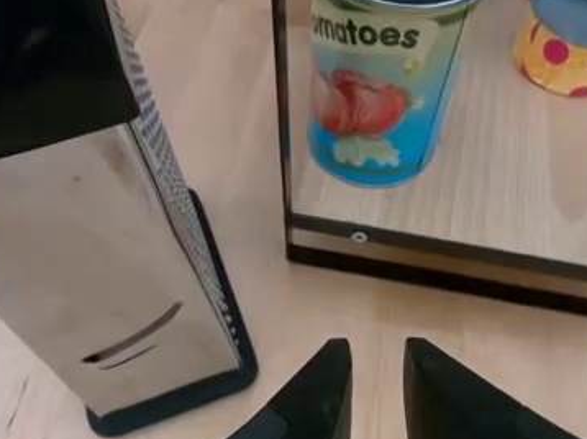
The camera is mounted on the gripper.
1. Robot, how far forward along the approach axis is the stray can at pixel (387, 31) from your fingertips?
4.6 inches
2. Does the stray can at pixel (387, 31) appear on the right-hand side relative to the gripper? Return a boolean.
true
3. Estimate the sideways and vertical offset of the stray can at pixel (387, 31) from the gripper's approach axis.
right by 0.5 inches and up by 2.8 inches
